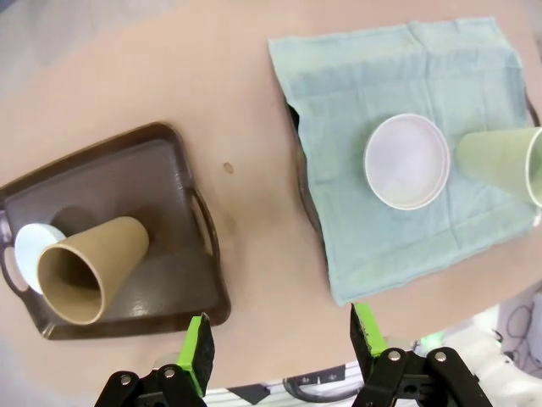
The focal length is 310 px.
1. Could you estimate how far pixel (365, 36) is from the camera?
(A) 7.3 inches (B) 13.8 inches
B
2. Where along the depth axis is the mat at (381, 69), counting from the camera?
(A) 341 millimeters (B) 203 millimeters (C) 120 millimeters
A
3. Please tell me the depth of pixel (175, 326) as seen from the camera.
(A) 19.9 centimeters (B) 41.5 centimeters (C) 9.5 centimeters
B
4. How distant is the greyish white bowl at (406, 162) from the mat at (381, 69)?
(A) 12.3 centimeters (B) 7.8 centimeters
A
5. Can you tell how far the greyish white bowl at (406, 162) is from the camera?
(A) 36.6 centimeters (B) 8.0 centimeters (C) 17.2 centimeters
A
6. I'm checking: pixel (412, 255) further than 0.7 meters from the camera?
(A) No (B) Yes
A
